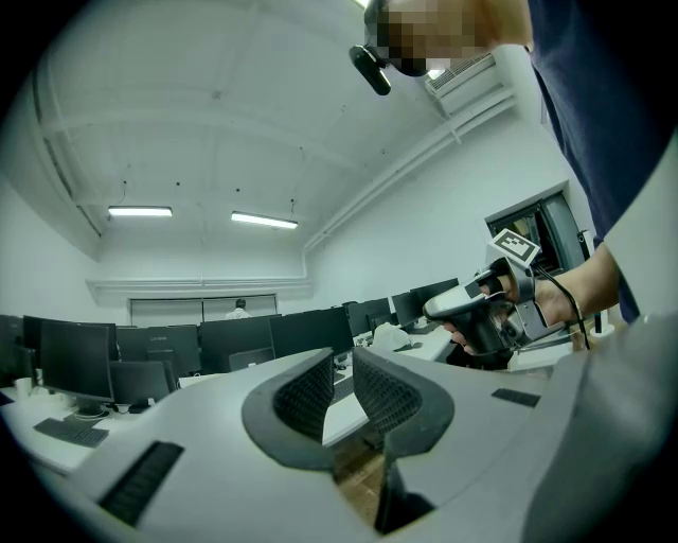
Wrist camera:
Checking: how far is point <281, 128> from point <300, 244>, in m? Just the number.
2.880

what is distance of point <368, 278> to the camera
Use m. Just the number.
2.867

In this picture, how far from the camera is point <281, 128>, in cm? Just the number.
155.2

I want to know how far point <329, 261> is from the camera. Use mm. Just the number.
3715

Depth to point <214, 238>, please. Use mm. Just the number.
2903

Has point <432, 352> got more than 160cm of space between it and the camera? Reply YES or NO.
NO

